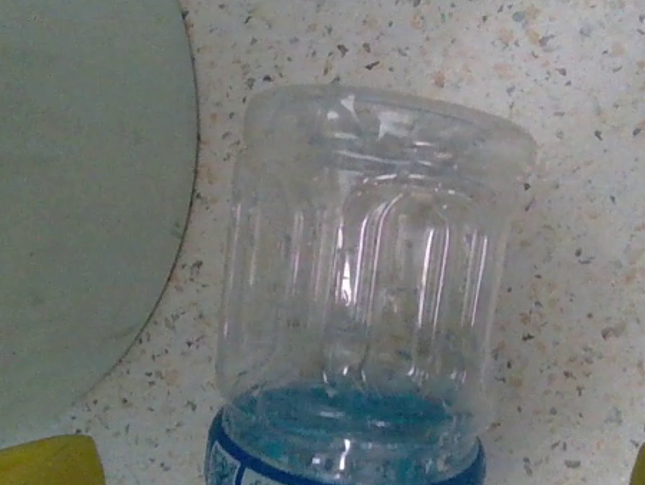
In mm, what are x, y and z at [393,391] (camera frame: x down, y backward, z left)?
(31, -115, -15)

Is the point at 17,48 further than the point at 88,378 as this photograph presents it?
No

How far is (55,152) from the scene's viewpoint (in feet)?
0.360

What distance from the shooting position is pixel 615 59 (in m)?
0.137

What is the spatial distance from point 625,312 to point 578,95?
5.7 centimetres

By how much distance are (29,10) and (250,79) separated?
7.7 cm

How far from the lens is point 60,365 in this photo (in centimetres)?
14.7

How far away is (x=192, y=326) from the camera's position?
0.587 ft

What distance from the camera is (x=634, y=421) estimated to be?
5.40 inches

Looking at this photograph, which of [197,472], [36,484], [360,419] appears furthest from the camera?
[197,472]

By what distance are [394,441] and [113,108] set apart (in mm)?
93

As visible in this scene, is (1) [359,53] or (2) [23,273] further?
(1) [359,53]

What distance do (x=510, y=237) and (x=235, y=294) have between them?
82 millimetres

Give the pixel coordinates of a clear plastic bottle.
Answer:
[363,349]

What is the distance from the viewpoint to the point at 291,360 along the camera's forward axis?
0.124 meters

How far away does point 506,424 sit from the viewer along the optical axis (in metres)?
0.148

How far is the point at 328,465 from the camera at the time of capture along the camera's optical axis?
104 millimetres

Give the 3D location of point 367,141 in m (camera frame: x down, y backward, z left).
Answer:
(-0.024, -0.134, -0.011)
